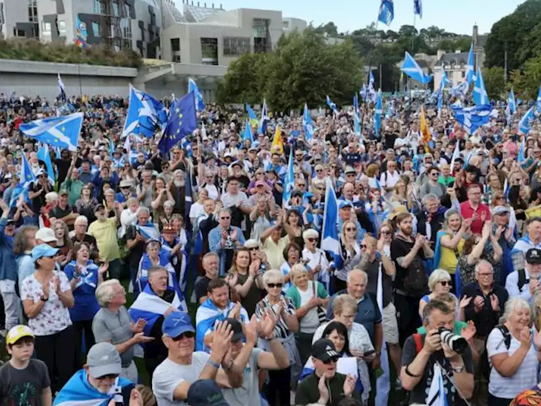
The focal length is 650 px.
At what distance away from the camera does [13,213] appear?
816cm

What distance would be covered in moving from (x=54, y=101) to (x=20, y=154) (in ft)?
120

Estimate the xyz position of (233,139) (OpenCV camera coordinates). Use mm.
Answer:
(-1154, -1979, 20277)

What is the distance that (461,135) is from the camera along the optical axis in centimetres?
1717

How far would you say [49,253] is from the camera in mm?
5302

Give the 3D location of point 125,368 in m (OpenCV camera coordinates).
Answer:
(-1.15, 1.31, 5.17)

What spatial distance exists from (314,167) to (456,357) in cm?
747

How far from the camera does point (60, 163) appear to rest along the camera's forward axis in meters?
14.4

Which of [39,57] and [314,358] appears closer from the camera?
[314,358]

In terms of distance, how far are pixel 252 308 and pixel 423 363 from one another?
2.37 m

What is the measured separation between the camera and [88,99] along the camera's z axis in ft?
147

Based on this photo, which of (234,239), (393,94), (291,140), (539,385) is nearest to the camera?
(539,385)

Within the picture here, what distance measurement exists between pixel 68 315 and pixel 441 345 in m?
3.21

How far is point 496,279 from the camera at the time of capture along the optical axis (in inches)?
260

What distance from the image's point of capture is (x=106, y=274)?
7.42 m

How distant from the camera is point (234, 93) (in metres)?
51.1

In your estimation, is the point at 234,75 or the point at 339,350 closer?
the point at 339,350

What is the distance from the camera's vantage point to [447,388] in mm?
3983

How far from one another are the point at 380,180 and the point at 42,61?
4369 centimetres

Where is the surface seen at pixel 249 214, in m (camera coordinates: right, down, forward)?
(-0.30, 0.16, 9.34)

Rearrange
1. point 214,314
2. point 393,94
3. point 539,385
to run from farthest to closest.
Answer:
point 393,94 > point 214,314 > point 539,385

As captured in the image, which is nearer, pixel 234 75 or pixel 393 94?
pixel 234 75

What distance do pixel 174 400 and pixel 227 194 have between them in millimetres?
5993
